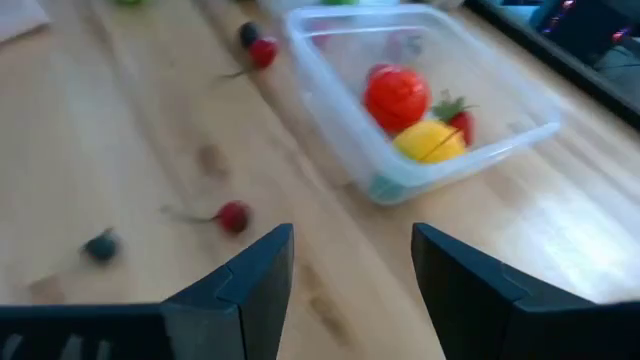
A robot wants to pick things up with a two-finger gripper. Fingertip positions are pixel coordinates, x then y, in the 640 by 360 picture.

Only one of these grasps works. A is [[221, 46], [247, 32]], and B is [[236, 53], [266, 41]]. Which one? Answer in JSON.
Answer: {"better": "B", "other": "slips"}

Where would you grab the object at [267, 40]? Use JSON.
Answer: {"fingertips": [[240, 53], [279, 52]]}

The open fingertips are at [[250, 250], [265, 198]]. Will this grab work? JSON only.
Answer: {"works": false, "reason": "slips"}

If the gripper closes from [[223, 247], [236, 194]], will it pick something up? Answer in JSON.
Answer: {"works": true}

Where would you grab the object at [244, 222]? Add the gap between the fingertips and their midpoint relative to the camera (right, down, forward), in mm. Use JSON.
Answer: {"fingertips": [[225, 247], [237, 194]], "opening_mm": 38, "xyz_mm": [-59, 24, 203]}

